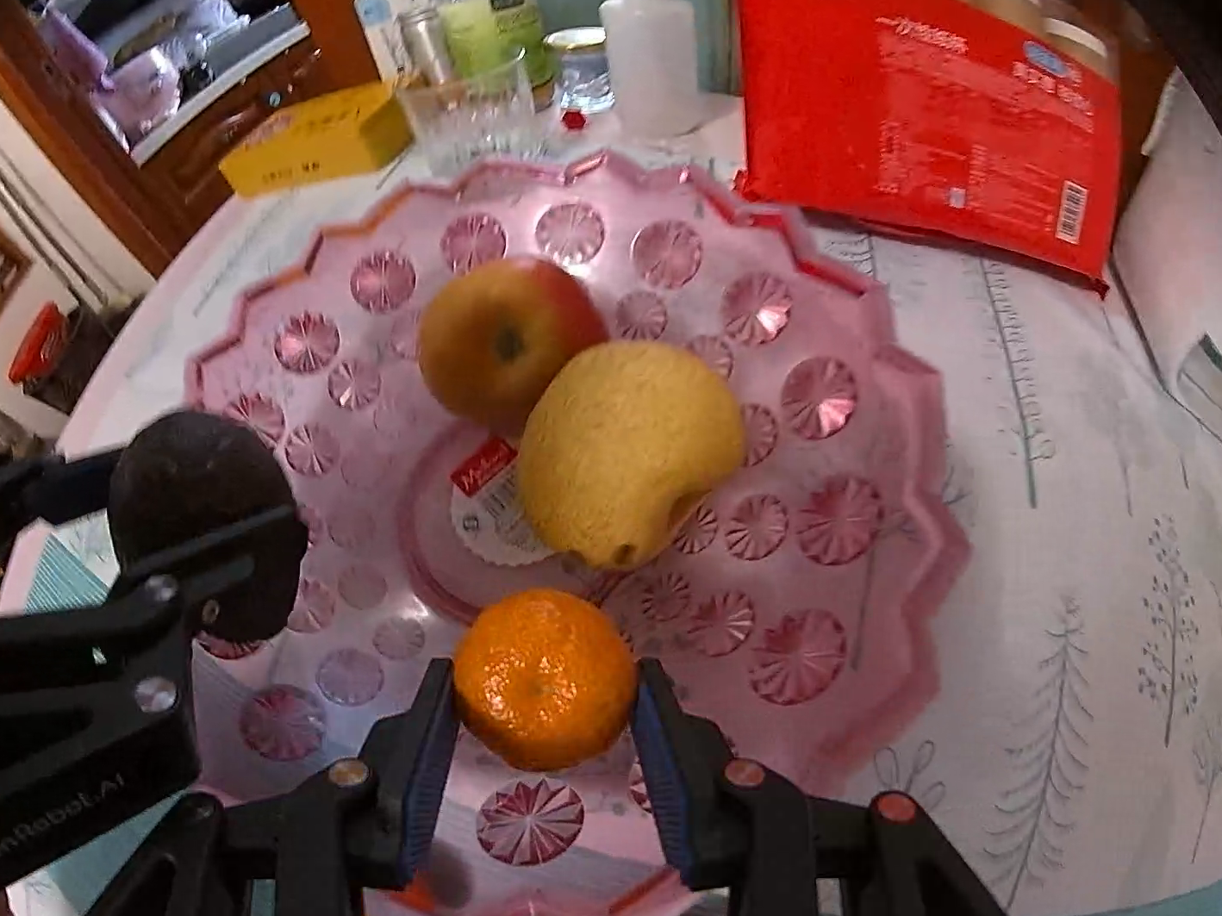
In a pixel editor, which arrow, right or left, would you hold to drag a marker placed on the orange at pixel (545,680) over to the avocado?
left
If the orange at pixel (545,680) were pulled directly toward the avocado, would it move to the right or left in the image?
left
